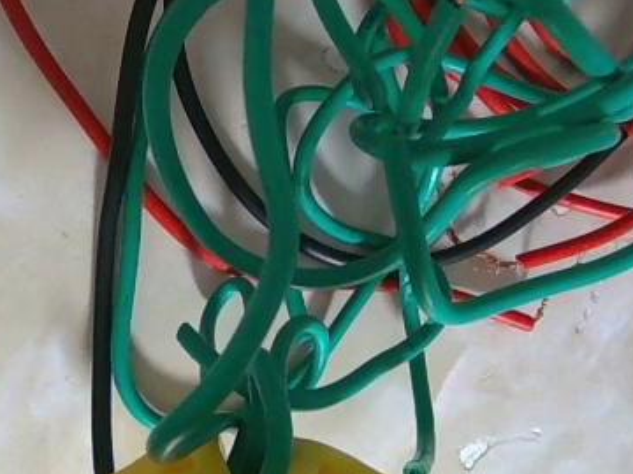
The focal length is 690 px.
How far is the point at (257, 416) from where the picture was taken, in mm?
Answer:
Roughly 83 mm.
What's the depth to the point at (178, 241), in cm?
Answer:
Roughly 12.2 cm.
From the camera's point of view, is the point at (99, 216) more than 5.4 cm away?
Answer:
Yep.
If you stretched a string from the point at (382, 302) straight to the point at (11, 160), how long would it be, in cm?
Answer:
Roughly 7.2 cm.
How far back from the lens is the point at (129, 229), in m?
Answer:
Roughly 0.118 m.
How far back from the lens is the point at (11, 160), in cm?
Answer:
Roughly 11.4 cm.
